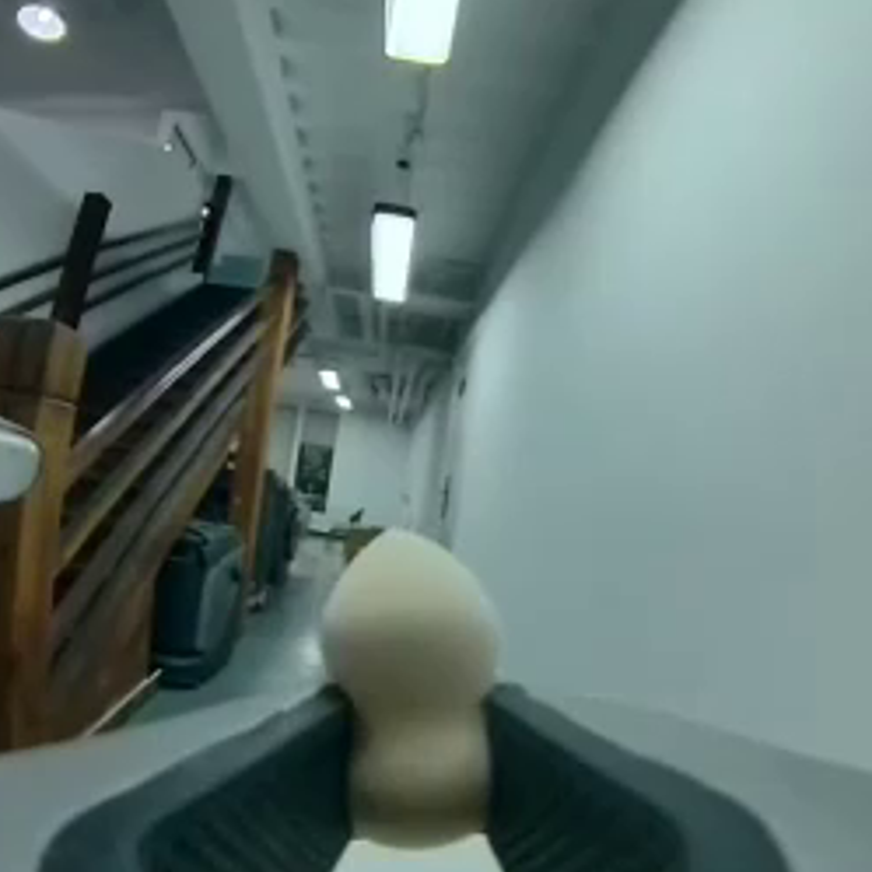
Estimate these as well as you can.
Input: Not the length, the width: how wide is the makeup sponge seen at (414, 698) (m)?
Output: Around 0.031 meters, I'd say.
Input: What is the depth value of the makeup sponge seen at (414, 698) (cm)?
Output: Around 9.6 centimeters.
